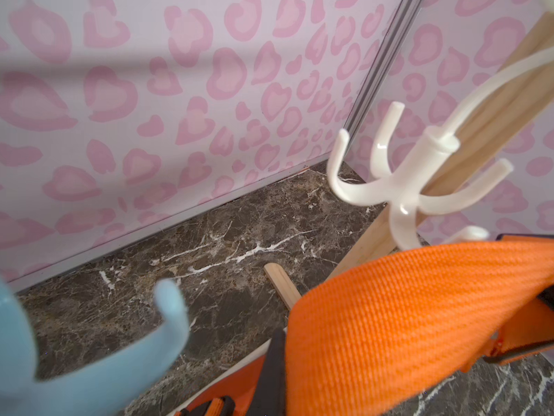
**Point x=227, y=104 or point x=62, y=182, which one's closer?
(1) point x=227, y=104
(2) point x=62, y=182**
(2)

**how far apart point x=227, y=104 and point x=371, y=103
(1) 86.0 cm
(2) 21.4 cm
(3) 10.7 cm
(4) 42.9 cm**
(4)

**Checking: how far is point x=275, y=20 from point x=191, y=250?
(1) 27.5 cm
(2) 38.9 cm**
(2)

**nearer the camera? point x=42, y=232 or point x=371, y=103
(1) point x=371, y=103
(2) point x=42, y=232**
(2)

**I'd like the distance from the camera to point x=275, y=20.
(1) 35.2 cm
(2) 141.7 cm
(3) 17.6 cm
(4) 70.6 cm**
(1)

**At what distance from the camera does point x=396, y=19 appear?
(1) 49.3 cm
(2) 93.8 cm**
(1)

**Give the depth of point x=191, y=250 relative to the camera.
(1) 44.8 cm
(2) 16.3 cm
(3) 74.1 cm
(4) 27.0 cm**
(1)

